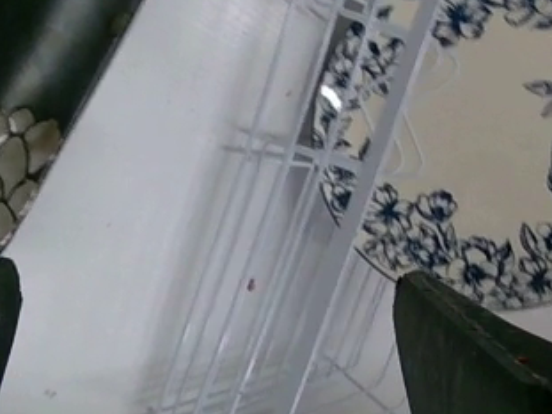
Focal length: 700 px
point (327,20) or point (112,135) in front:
point (112,135)
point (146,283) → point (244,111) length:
120 mm
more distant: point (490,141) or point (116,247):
point (490,141)
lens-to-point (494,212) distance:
447 mm
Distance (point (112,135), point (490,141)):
236 mm
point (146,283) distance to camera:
417 mm
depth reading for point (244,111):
428 mm
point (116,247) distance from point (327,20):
205 mm
